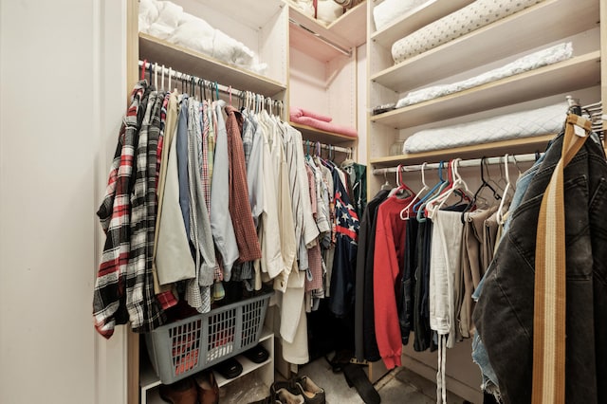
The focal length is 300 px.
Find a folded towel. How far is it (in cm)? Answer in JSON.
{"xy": [324, 125], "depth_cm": 160.0}
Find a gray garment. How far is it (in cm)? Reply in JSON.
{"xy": [199, 217], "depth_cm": 102.0}
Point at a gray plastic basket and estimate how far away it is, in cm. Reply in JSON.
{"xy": [206, 338], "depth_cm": 118.3}
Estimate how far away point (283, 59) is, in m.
1.51
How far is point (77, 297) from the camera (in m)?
1.00
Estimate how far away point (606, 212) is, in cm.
59.2
